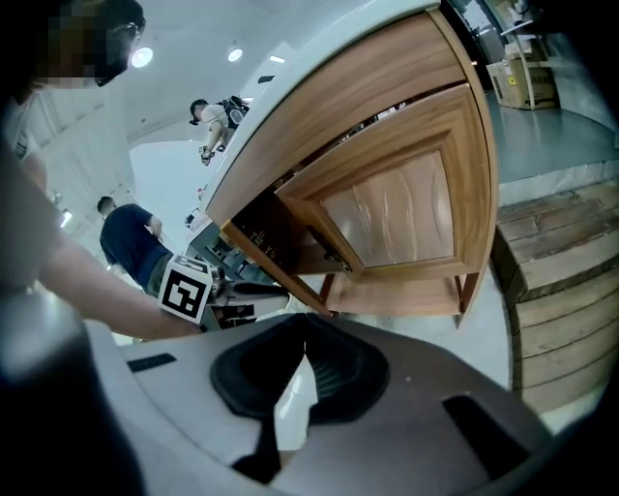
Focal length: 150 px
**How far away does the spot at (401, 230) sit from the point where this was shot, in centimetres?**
20.7 centimetres

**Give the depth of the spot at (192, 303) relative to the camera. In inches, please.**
6.0 inches

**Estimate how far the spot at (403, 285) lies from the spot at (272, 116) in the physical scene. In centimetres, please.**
63.3 centimetres

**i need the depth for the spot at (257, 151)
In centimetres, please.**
17.2 centimetres

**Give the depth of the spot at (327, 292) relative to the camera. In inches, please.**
28.3 inches

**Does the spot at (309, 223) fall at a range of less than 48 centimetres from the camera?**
yes

